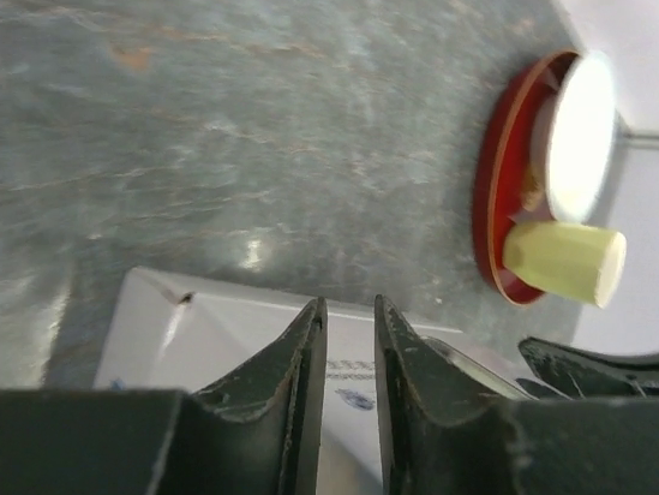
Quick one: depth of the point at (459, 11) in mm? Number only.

396

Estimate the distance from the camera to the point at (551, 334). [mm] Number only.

745

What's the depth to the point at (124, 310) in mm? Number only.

245

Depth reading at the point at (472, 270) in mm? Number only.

513

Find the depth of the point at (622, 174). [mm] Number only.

848

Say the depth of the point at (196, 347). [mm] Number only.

204

